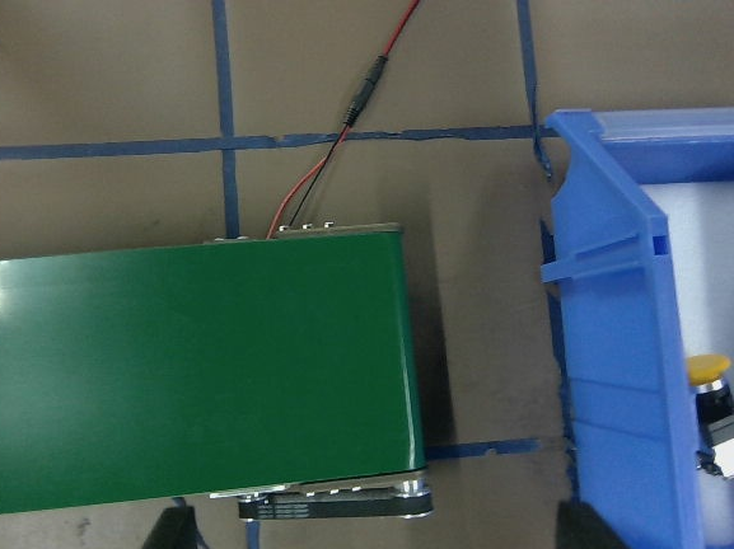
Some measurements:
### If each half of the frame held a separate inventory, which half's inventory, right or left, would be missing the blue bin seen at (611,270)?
left

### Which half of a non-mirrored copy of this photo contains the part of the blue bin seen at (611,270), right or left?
right

